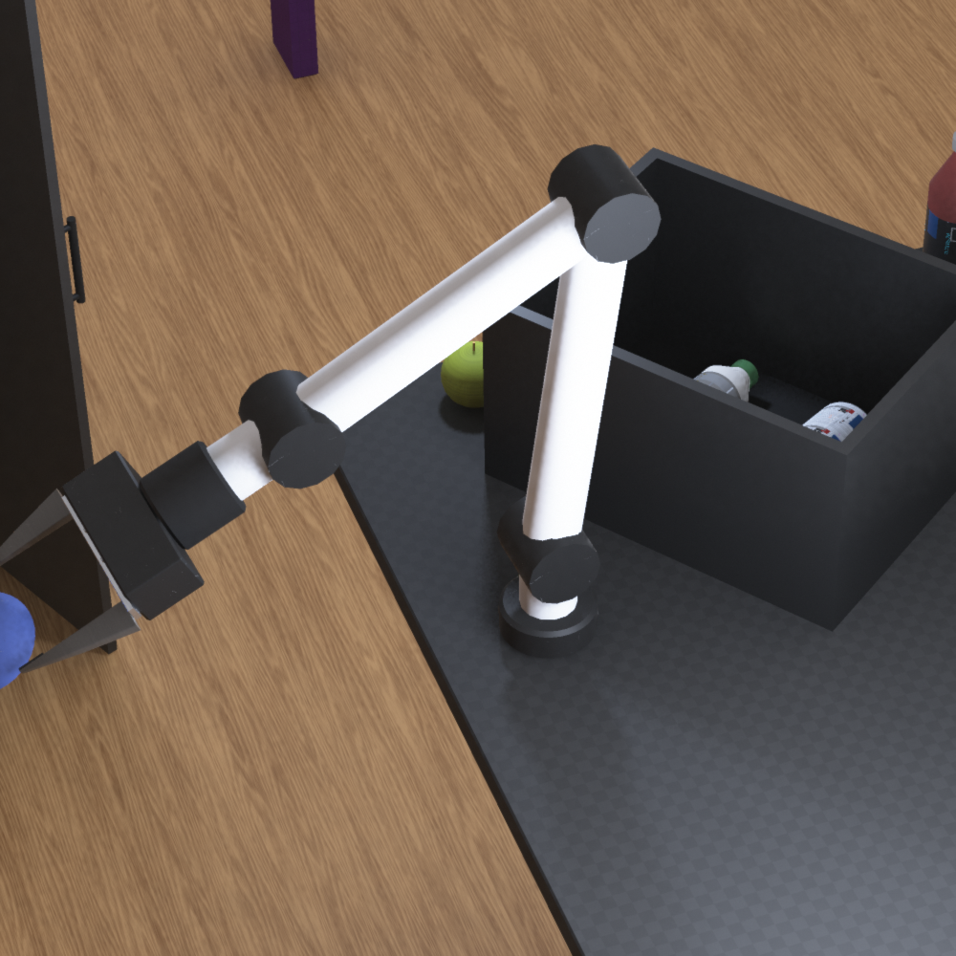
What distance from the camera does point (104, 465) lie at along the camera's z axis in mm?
2722

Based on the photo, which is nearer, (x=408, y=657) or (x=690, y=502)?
(x=690, y=502)

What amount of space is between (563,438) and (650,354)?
497 millimetres

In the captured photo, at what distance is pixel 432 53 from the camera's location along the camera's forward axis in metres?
5.098

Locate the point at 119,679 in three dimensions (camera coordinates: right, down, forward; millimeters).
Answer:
(-457, 257, 4042)

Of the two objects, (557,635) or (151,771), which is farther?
(151,771)

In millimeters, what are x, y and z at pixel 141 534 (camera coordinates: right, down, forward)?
(-285, 48, 2684)

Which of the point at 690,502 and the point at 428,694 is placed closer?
the point at 690,502

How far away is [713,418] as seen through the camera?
2.914 meters

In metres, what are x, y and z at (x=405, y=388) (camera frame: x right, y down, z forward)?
(-0.074, -0.092, 3.260)

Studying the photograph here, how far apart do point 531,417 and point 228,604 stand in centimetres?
116.0

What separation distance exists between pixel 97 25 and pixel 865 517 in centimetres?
255.8

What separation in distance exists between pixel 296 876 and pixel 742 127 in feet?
5.430

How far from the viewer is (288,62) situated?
16.571 feet

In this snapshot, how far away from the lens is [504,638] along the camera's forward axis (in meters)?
2.976

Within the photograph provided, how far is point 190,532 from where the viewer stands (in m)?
2.696

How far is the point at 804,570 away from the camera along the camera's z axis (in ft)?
9.705

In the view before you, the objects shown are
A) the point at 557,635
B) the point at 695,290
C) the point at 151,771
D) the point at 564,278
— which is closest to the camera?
the point at 564,278

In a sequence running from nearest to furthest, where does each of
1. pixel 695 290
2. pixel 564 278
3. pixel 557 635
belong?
pixel 564 278 → pixel 557 635 → pixel 695 290

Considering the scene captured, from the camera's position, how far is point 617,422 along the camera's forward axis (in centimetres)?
299.7

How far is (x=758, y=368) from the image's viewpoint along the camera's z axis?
10.716 ft

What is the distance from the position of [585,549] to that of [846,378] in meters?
0.444

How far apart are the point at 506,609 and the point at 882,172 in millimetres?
2051
